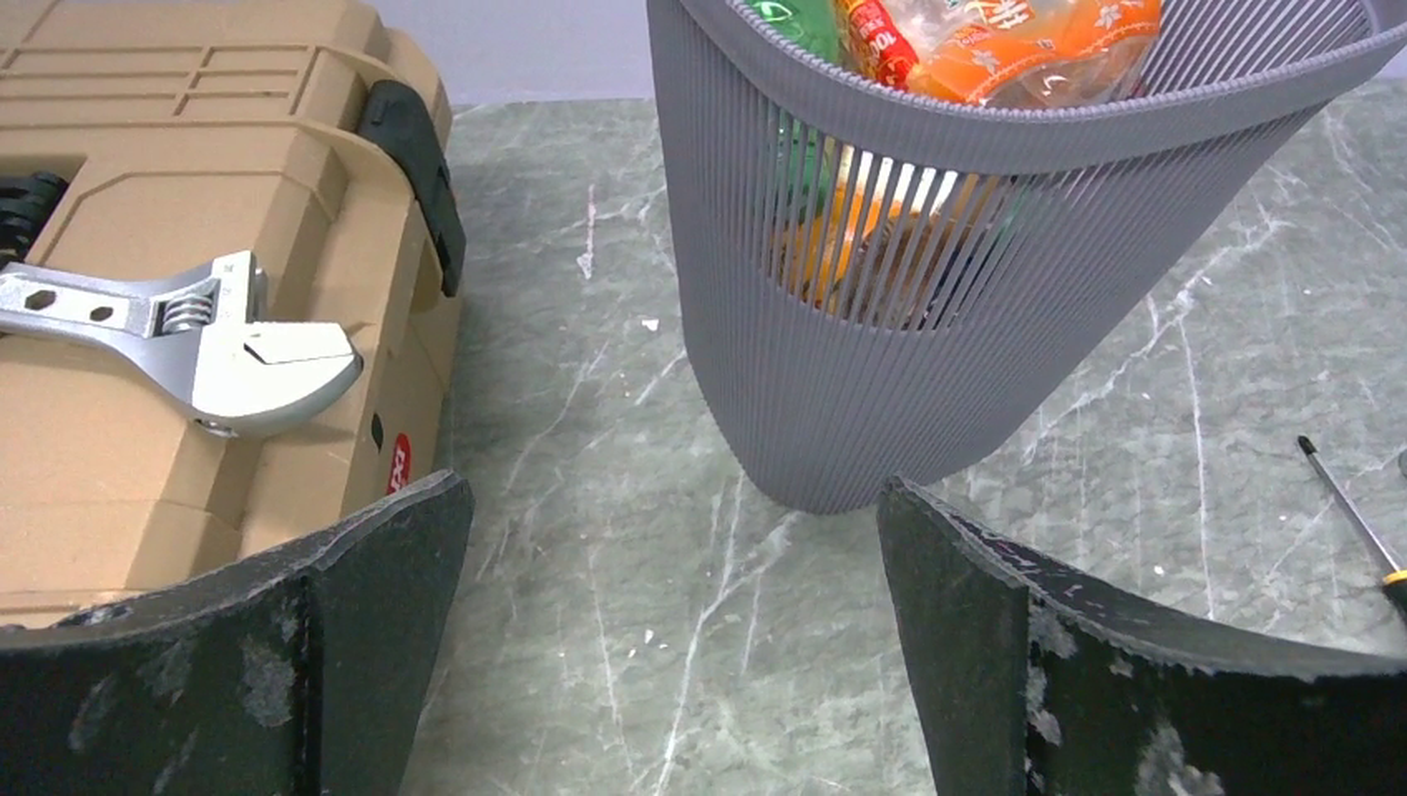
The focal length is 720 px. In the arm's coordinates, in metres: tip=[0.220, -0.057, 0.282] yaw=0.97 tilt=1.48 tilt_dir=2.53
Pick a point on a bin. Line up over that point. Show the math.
Bin: pixel (861, 388)
Spot straight below the gripper: (664, 726)
Gap right in the image ≈ 0.081 m
Gap up in the image ≈ 0.111 m
Image right, in the arm's axes = (cos(yaw), sin(yaw)) = (cos(0.97), sin(0.97)) = (0.565, 0.825)
Image up, in the arm's axes = (-sin(yaw), cos(yaw)) = (-0.825, 0.565)
Move = gap right × image right + gap up × image up = 0.081 × (0.565, 0.825) + 0.111 × (-0.825, 0.565) = (-0.046, 0.130) m
Goal = tip + move = (0.220, -0.057) + (-0.046, 0.130) = (0.174, 0.073) m
Length of the move = √((-0.046)² + 0.130²) = 0.138 m
Lined up before the move (within 0.02 m)? 0.138 ≥ 0.02, so no
